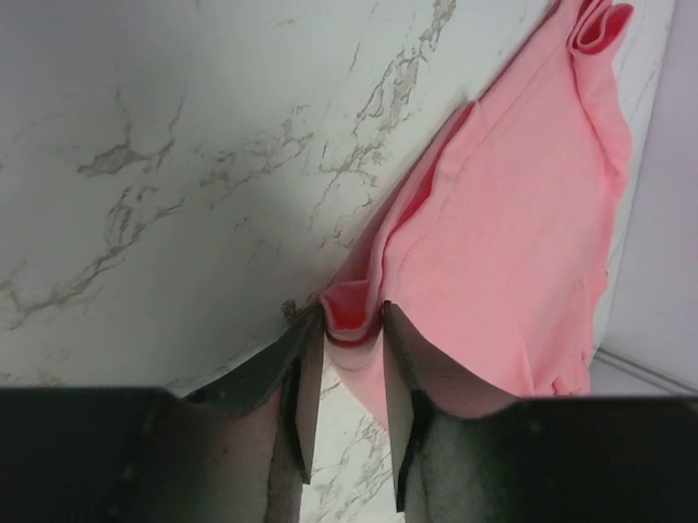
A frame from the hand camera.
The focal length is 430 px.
Looking at this photo, what's the depth of pixel column 131, row 295? Reply in plain English. -> I'd say 9.9 centimetres.
I'd like the distance from the camera to pixel column 533, row 98. Reply in plain English. -> It's about 21.6 centimetres away.
Can you tell how far pixel column 168, row 170 is from the camera? Reply in plain English. -> 9.6 centimetres or so.
How far does pixel column 408, row 461 lie from the point of view of this shot? Reply in plain English. -> It's about 7.2 centimetres away.
I want to know how far pixel column 238, row 223 is from the camera. Reply in plain English. -> Pixel column 238, row 223 sits about 11.5 centimetres away.
What's the distance from my viewpoint to pixel column 308, row 373? Reply in plain English. -> 9.7 centimetres from the camera.
dist pixel column 308, row 373 to pixel column 131, row 295? Reply in plain English. -> 4.5 centimetres or so.
